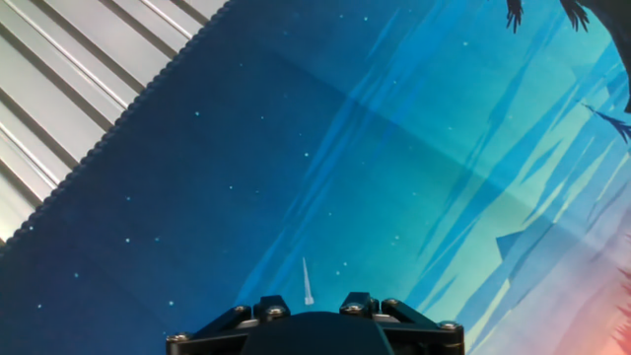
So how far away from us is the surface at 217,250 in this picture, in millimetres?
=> 328 mm.
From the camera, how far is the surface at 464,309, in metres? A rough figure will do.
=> 0.31 m.
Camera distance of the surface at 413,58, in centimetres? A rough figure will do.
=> 36 cm.
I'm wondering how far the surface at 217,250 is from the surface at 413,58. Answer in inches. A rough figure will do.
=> 9 in.
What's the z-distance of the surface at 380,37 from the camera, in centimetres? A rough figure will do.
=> 37 cm.
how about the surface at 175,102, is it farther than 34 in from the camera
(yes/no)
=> No.
